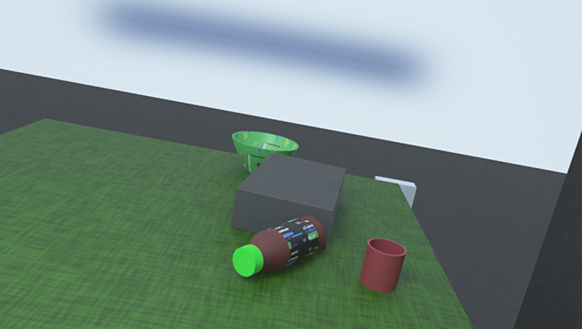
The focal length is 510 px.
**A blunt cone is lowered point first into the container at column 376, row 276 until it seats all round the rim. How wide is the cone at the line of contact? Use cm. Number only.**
3.9

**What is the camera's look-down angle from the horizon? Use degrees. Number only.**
16

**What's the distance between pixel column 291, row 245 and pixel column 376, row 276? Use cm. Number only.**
9.9

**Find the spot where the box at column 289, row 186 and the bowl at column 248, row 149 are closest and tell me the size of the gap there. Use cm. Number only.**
0.6

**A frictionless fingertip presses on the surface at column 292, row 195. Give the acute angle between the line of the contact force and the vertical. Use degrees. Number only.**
0

